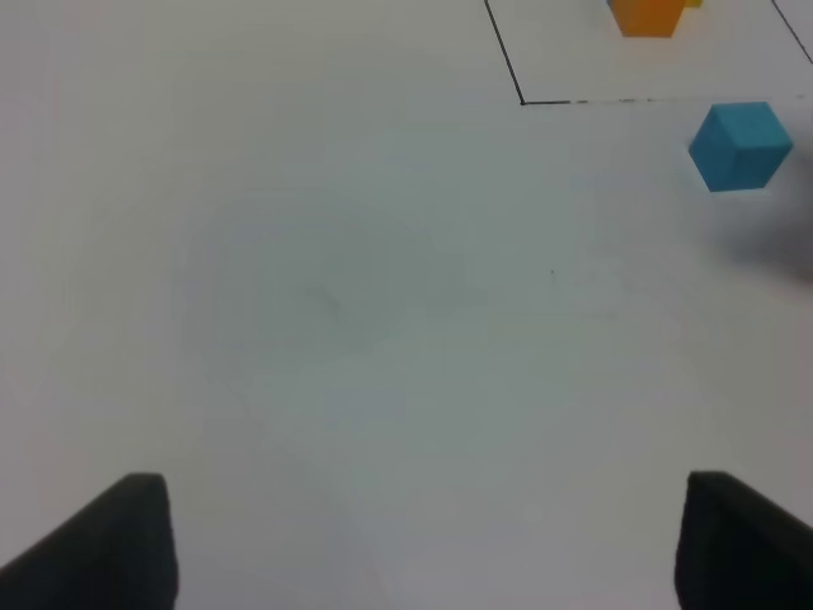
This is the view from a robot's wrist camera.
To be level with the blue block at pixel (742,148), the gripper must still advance 0.361m.
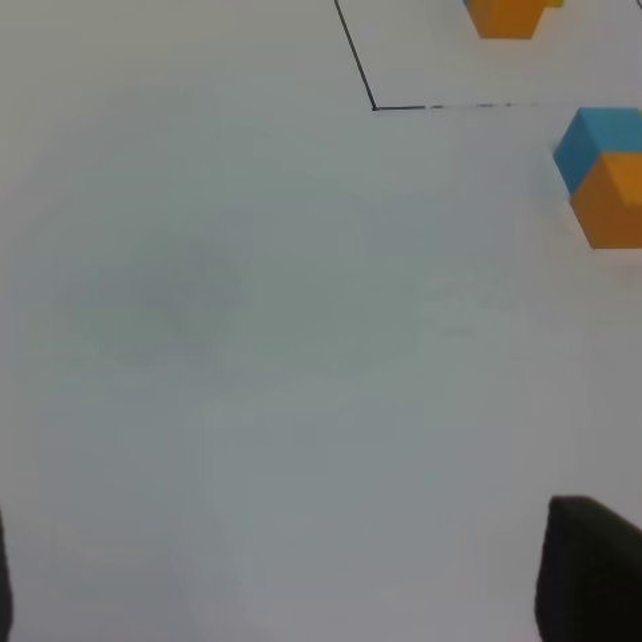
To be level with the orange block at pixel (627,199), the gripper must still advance 0.334m.
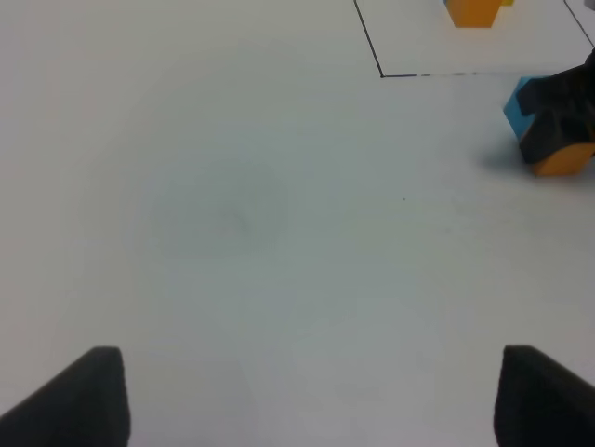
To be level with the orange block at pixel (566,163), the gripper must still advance 0.346m.
